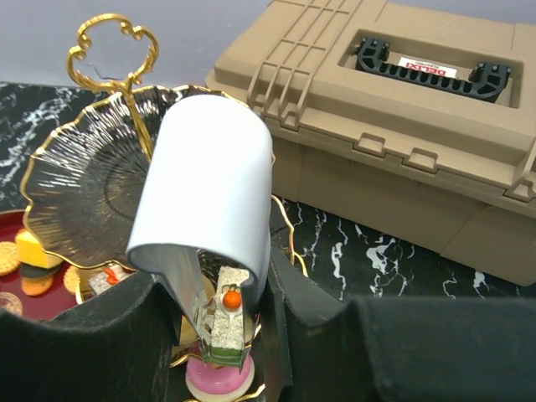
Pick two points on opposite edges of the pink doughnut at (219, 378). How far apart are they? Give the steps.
Actual size ~ 6.8 cm
Opposite edges: (185, 380), (253, 377)
Size in pixels = sqrt((253 - 185)**2 + (380 - 377)**2) = 68 px
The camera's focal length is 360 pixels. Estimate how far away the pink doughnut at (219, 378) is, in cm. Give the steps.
Depth = focal length * actual size / size in pixels = 360 * 6.8 / 68 = 36.0 cm
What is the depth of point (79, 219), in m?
0.23
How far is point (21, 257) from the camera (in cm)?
46.4
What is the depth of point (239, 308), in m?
0.11
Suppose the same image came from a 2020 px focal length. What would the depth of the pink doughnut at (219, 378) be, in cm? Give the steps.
Depth = focal length * actual size / size in pixels = 2020 * 6.8 / 68 = 202.0 cm
